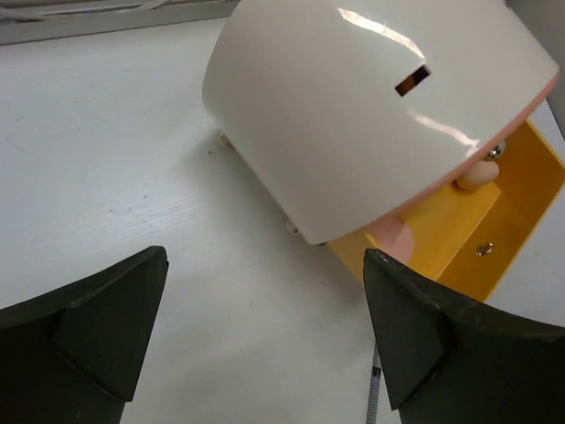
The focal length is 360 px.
- Work out how far pixel 300,100 is from the camera's viewpoint. In cm, please. Digits only.
= 23.3
- Compute the depth of pixel 306,291 in camera coordinates. In cm, please. Digits only.
= 42.0
- Tell me how far into the scene pixel 154,377 sits, measured from the camera. In cm, please. Digits only.
= 35.2
- Work out how much farther pixel 169,131 lies from the camera than pixel 262,29 does. In cm, please. Digits only.
= 17.9
- Is it pixel 130,299 or pixel 270,102 that's farther from the camera?
= pixel 270,102
- How much distance lies between pixel 300,100 and pixel 130,299, point to point? In cm, please. Digits only.
= 16.7
